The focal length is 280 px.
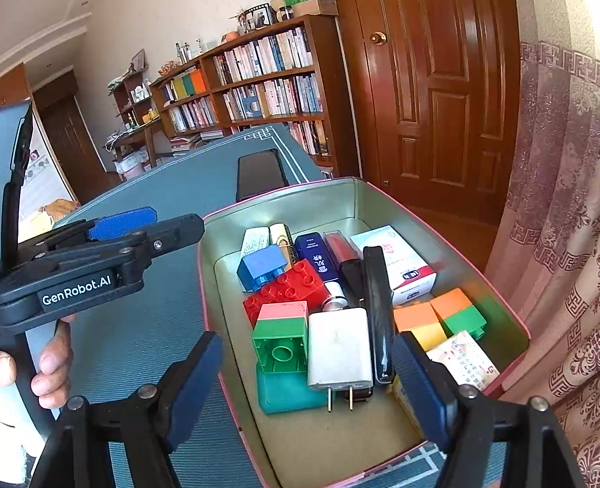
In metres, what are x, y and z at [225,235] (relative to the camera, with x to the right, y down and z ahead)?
(-0.077, -0.009, 0.276)

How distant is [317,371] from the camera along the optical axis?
0.472 ft

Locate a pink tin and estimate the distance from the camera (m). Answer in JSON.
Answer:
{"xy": [357, 199], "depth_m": 0.302}

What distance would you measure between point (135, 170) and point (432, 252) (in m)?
3.32

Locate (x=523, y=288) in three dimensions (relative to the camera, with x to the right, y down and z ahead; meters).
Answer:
(0.536, 0.097, 0.492)

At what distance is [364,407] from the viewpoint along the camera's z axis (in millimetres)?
154

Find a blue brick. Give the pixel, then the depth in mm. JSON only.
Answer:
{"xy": [264, 267], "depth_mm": 201}

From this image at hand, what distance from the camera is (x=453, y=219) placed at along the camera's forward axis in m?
1.32

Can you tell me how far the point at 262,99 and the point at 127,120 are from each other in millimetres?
2043

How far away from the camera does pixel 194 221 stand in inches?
6.31

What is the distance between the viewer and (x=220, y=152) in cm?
59.2

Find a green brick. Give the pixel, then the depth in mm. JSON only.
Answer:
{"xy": [279, 338], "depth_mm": 152}

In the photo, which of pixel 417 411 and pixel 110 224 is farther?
pixel 110 224

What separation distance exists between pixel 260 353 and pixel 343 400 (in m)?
0.07

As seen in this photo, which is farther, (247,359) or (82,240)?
(247,359)

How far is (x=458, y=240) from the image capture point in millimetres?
1203

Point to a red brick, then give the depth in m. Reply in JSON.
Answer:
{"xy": [286, 289], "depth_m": 0.200}

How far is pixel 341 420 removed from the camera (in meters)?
0.15

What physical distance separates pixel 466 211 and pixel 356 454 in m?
1.45

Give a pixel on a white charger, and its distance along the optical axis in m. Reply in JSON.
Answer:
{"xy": [339, 351], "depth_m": 0.148}

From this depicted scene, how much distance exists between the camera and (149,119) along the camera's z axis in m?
2.28

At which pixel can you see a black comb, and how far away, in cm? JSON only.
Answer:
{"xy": [377, 311], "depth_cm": 17.1}

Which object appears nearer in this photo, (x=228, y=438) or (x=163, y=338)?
(x=228, y=438)
